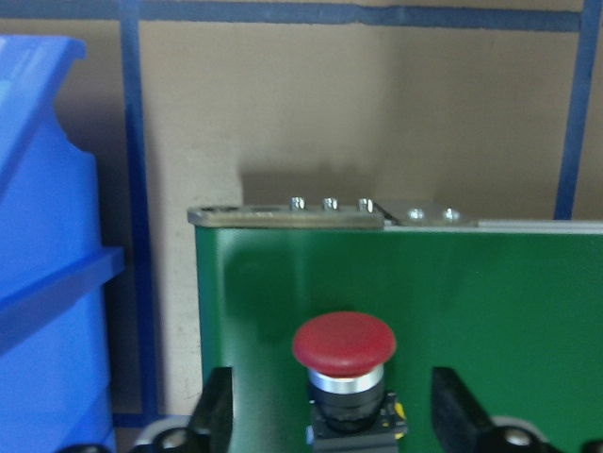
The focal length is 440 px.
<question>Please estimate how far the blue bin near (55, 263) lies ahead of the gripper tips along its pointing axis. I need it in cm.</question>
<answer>That'd be 4.0 cm.</answer>
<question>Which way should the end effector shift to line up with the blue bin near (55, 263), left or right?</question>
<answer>I'm going with left.</answer>
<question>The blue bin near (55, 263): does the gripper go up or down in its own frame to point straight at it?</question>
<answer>You'd move up.</answer>
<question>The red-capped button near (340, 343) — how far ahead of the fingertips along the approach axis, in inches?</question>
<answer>That'd be 0.6 in.</answer>
